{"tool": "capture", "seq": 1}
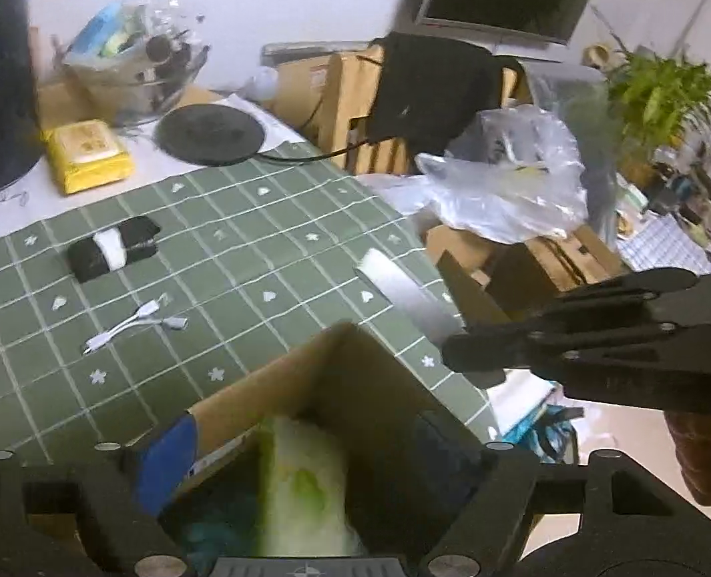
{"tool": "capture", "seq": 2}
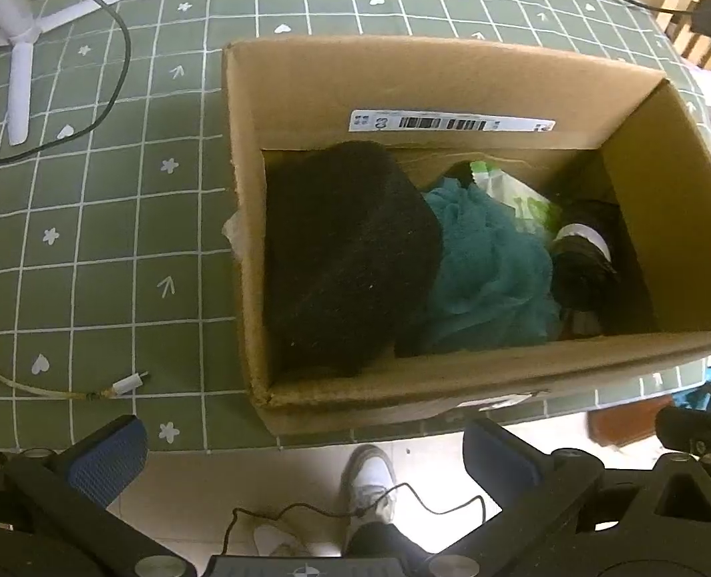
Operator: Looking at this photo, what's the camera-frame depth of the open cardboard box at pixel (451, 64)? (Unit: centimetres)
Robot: 23.1
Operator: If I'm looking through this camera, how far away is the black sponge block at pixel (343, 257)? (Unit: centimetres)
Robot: 17.4
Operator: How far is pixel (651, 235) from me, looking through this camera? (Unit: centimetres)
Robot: 27.8
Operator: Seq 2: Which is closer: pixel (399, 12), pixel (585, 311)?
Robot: pixel (585, 311)
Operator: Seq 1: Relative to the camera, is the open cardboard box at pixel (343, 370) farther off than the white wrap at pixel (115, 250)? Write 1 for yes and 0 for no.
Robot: 0
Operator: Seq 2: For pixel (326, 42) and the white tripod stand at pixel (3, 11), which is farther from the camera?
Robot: white tripod stand at pixel (3, 11)
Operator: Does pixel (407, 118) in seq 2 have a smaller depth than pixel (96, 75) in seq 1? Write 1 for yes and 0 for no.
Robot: 1
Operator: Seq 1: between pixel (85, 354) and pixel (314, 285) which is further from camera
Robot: pixel (314, 285)
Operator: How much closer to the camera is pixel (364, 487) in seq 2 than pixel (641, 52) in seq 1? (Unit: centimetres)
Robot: 133.1
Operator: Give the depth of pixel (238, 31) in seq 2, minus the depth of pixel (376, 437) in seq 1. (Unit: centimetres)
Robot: 9.6
